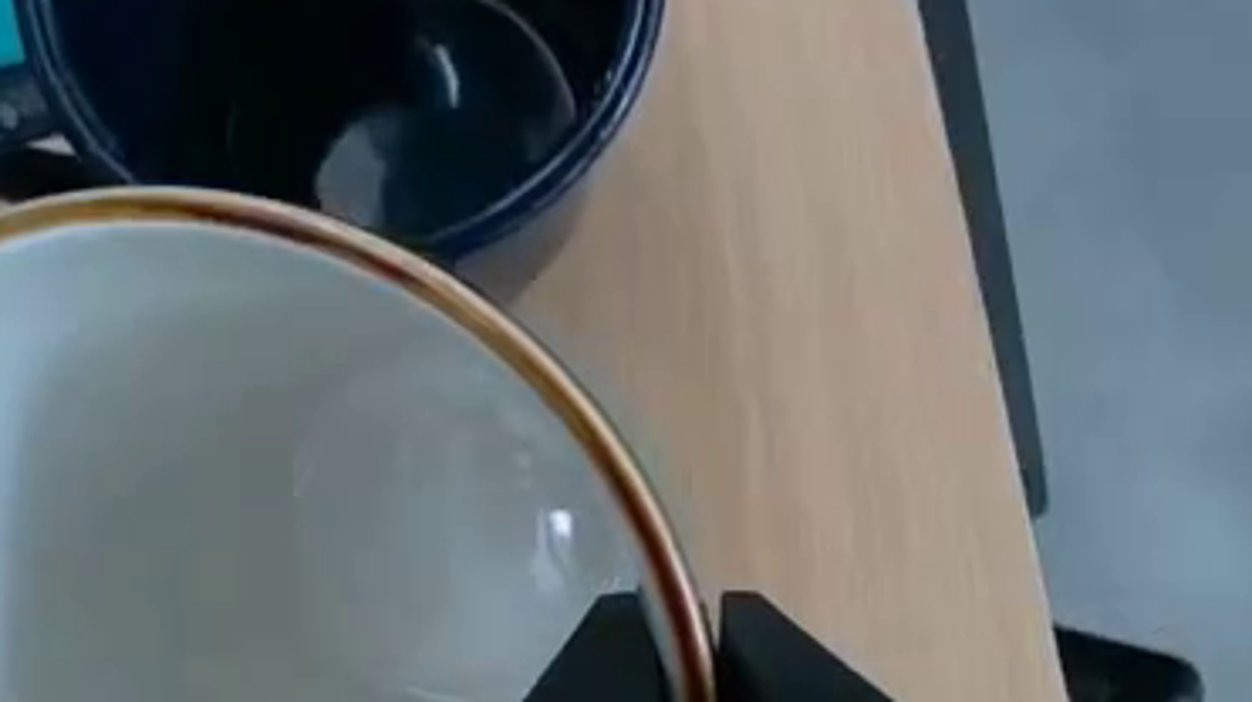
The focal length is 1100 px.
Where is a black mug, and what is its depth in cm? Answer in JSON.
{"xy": [342, 28], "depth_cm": 22.4}
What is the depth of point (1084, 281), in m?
1.204
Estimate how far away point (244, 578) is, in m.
0.147
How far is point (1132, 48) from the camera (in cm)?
122.2
